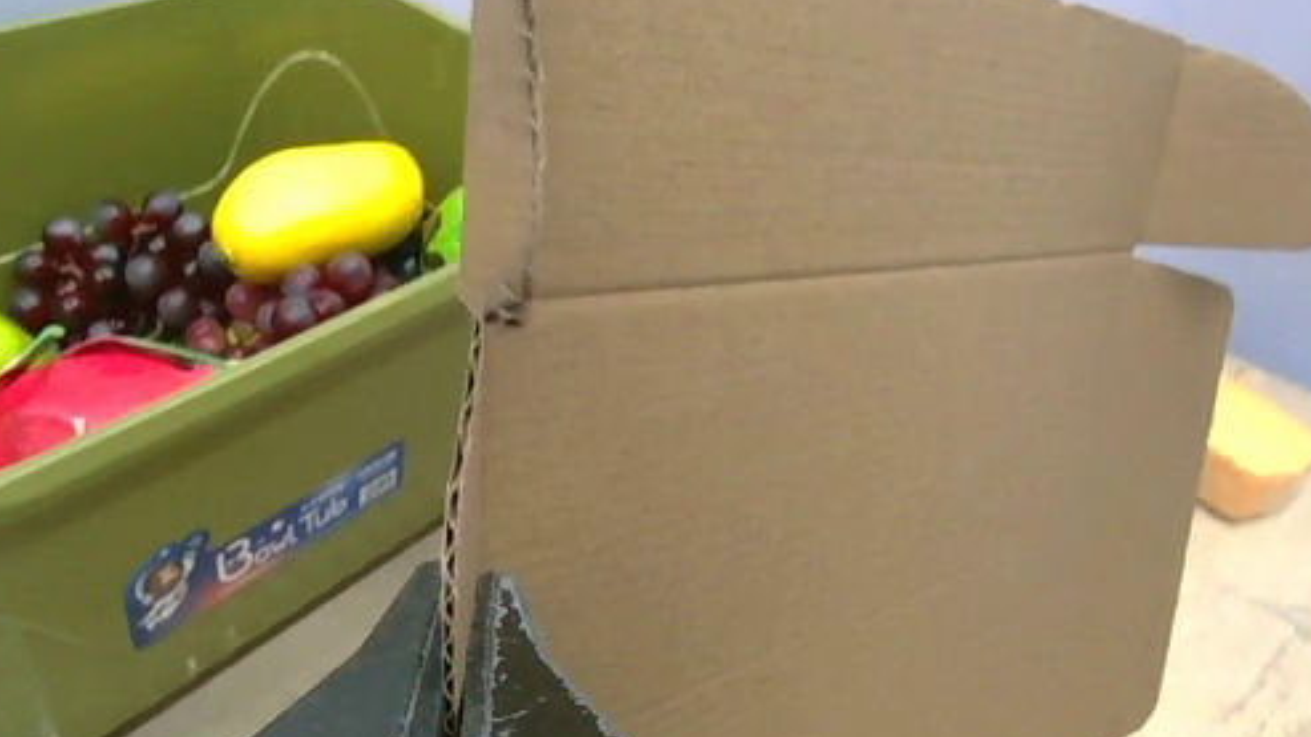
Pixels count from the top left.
Where the box seen at 838,405 is the reference, is the yellow mango-shaped fruit seen at 341,198 right or left of it in the photo? Left.
vertically in the picture, does the yellow mango-shaped fruit seen at 341,198 go down or up to reach the box seen at 838,405? Down.
If a person carried the yellow mango-shaped fruit seen at 341,198 to the box seen at 838,405, would they be moving it farther from the camera or closer to the camera? Closer.
